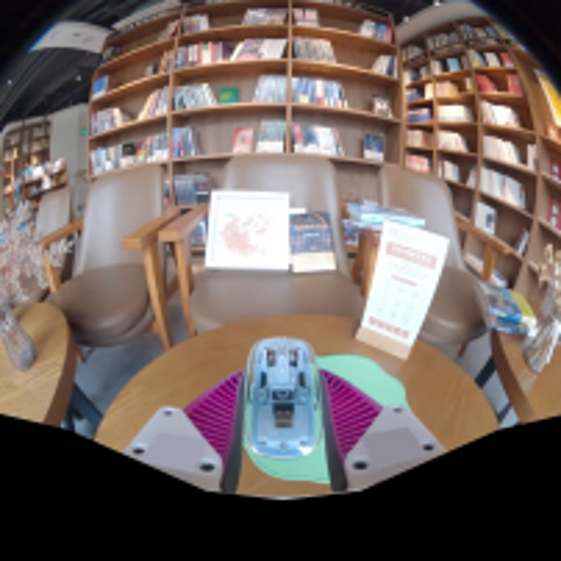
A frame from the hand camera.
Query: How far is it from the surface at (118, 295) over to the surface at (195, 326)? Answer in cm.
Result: 32.4 cm
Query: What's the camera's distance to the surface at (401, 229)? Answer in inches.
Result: 12.1 in
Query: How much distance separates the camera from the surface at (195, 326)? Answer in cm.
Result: 62.9 cm
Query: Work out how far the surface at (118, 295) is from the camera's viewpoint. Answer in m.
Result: 0.679 m
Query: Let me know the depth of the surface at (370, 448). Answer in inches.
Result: 2.8 in
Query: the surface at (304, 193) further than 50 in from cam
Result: no
